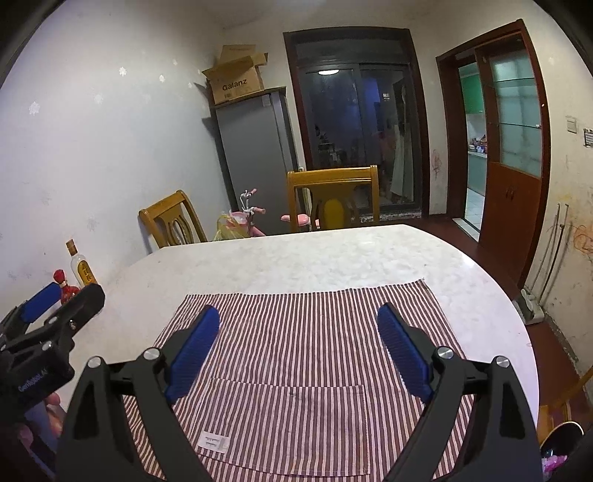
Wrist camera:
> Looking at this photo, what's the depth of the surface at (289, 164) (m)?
1.77 meters
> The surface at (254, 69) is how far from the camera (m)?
1.45 meters
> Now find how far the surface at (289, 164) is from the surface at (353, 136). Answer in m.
1.13 meters
